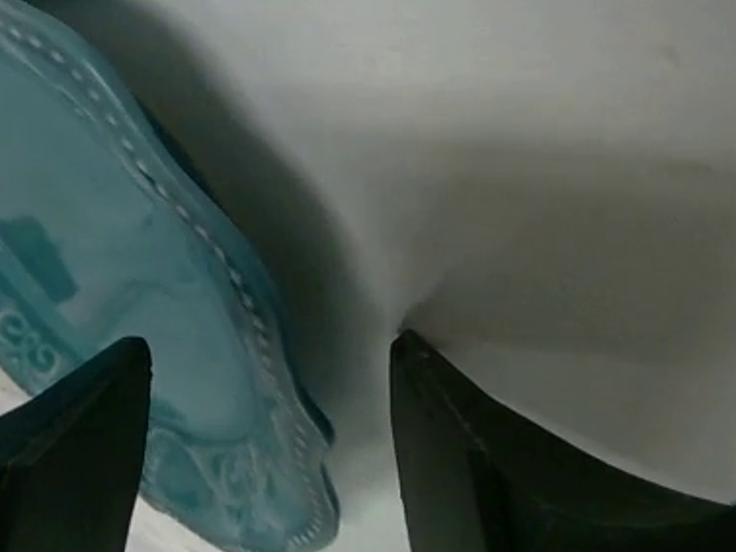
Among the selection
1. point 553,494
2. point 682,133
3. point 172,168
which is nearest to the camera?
point 553,494

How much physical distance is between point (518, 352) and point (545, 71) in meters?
0.056

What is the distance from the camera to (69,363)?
0.252 metres

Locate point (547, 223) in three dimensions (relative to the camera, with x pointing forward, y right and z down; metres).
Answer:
(0.115, 0.026, -0.008)

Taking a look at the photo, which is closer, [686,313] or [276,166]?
[686,313]

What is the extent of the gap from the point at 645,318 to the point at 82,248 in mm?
140

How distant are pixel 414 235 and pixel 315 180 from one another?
2.1 cm

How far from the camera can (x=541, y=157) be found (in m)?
0.107

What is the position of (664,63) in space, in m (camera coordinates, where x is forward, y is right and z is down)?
(0.089, 0.033, -0.024)

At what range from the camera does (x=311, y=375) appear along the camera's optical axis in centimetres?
18.8

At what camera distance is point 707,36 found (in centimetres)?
8.5

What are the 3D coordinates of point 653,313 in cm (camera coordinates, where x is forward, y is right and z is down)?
(11.5, 4.1, 0.5)

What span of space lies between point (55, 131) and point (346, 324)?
0.076 metres

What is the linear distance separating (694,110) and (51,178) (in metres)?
0.144

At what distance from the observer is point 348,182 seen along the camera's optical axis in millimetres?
133

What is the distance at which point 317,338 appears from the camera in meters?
0.174

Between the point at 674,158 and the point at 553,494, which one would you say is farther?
the point at 674,158

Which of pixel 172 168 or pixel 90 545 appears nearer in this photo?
pixel 90 545

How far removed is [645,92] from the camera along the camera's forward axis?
93 mm

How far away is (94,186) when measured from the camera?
0.548ft

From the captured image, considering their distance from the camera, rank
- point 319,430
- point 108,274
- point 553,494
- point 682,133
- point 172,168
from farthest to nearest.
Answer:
point 108,274, point 319,430, point 172,168, point 682,133, point 553,494

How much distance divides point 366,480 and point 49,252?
0.108 metres

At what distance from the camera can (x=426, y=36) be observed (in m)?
0.104
